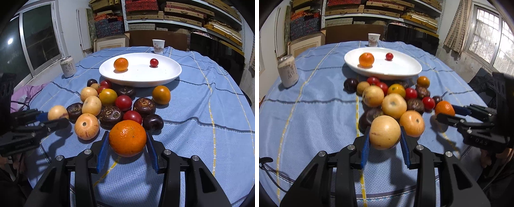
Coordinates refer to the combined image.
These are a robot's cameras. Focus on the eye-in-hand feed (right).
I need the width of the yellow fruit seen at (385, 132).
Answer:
Around 3.4 cm, I'd say.
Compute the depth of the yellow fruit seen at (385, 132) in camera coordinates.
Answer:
The yellow fruit seen at (385, 132) sits about 9.4 cm away.
